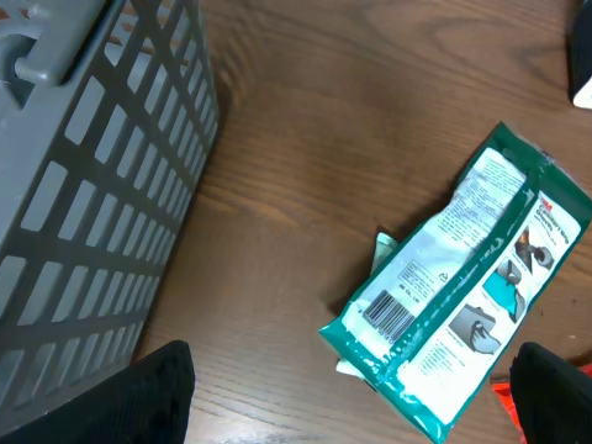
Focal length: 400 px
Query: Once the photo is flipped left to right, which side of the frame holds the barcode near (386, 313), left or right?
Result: Left.
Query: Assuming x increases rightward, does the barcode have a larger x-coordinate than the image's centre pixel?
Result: Yes.
